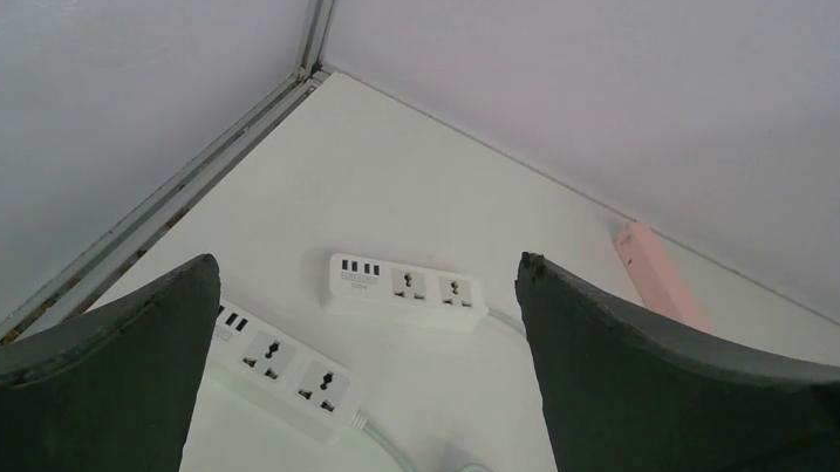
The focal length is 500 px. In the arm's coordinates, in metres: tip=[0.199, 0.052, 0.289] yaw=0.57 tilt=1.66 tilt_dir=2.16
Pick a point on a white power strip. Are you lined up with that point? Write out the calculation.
White power strip: pixel (386, 291)
Where the gripper would land if lowered straight down: below the image
Offset right in the image: about 0.093 m
Offset up in the image: about 0.180 m
Image right, in the arm's axes = (cos(yaw), sin(yaw)) = (cos(0.57), sin(0.57)) = (0.842, 0.540)
Image up, in the arm's axes = (-sin(yaw), cos(yaw)) = (-0.540, 0.842)
Move = offset right * image right + offset up * image up = 0.093 * (0.842, 0.540) + 0.180 * (-0.540, 0.842) = (-0.019, 0.202) m
Target = tip + move = (0.199, 0.052) + (-0.019, 0.202) = (0.180, 0.254) m
Length of the move = sqrt((-0.019)^2 + 0.202^2) = 0.203 m
Lined up (within 0.02 m)? 0.203 >= 0.02, so no
